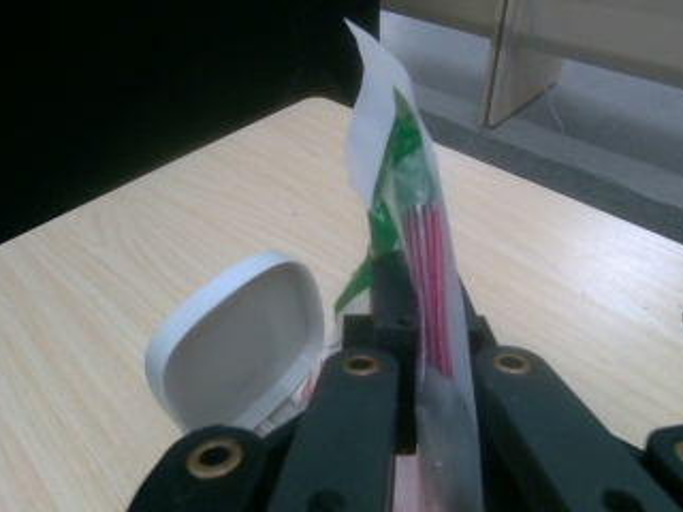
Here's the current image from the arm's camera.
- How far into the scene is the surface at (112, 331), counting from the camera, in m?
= 0.381
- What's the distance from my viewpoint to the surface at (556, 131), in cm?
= 177.6
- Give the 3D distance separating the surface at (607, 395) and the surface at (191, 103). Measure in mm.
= 982
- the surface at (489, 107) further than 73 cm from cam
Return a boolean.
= true
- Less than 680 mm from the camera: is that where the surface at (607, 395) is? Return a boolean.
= true
